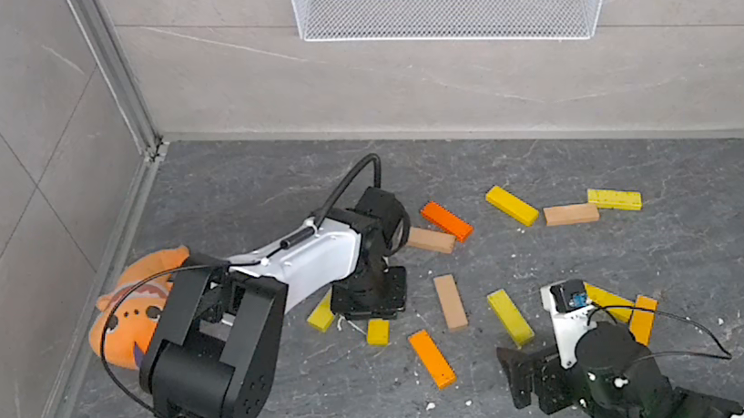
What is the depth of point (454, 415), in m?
0.901
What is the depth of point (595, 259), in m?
1.067
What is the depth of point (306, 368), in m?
0.947
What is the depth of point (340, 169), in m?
1.187
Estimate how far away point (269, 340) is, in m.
0.540
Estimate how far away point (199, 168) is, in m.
1.195
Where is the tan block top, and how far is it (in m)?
(579, 211), 1.120 m
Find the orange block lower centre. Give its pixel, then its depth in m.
(437, 365), 0.937 m
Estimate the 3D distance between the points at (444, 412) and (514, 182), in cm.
43.3
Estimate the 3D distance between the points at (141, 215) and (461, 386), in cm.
63.1
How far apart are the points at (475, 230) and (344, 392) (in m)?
0.336
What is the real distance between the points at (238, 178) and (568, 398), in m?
0.706
